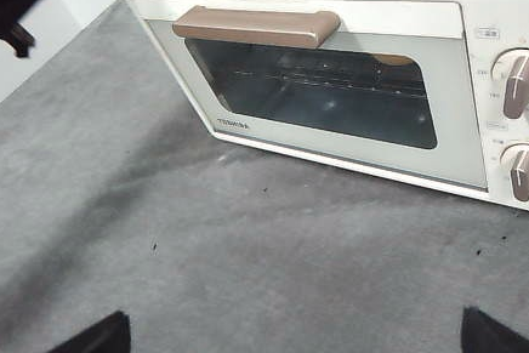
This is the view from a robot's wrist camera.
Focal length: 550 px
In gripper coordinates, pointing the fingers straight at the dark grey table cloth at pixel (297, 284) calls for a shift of 0.2 cm to the right and 16.1 cm down.
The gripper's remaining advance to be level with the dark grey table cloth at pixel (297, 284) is 29.3 cm.
